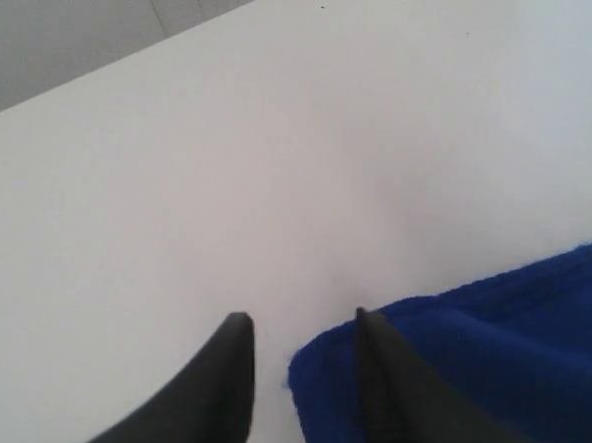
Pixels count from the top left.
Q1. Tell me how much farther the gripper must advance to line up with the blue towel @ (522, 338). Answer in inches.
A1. 1.8

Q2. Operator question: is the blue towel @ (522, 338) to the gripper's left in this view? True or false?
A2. false

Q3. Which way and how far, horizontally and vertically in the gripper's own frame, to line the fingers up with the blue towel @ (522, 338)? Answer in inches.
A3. 3.1 to the right, 1.1 down

